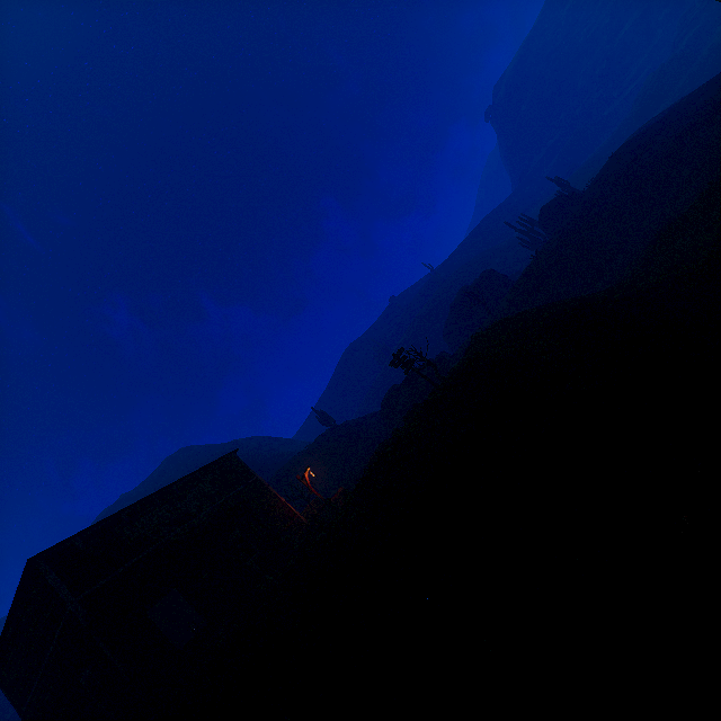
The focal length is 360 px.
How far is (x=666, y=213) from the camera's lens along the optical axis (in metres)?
25.5

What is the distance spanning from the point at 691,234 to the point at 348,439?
32527 mm

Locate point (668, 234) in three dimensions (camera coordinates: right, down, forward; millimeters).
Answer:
(16974, -6920, 19859)

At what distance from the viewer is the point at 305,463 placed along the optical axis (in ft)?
126

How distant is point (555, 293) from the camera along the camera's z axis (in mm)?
31562

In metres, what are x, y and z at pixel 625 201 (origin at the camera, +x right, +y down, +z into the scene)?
(23.66, -14.22, 32.16)

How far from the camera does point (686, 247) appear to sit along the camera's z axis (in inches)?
648

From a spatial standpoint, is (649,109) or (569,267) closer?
(569,267)

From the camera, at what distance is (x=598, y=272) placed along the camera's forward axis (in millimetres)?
29344

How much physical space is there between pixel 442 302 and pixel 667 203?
43.4 meters

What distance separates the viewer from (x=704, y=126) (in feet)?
92.8

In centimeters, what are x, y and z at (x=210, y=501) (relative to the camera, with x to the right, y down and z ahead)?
(-761, 716, 1825)

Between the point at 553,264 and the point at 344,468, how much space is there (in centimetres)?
2804

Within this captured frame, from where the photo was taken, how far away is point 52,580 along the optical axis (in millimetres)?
12406

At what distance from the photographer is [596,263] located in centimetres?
3003

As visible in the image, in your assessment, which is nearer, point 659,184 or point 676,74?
point 659,184

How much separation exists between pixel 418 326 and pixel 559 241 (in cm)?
3758

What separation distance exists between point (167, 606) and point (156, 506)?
8.50 meters

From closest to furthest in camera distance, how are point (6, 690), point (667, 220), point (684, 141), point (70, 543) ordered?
point (70, 543), point (6, 690), point (667, 220), point (684, 141)

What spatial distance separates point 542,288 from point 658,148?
15266 mm

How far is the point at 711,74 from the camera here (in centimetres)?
5625

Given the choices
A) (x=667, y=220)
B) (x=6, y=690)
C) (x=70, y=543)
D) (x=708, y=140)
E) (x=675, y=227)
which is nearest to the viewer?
(x=70, y=543)

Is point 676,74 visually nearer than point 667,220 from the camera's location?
No
